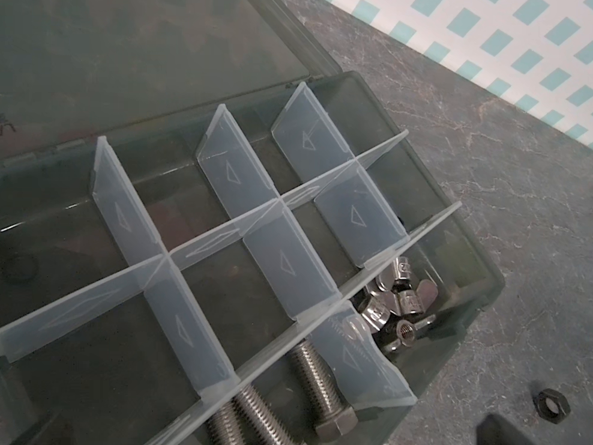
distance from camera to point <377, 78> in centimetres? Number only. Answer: 43.9
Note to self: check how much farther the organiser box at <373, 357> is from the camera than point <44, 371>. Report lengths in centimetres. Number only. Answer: 3.5
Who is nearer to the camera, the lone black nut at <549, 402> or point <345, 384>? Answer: point <345, 384>
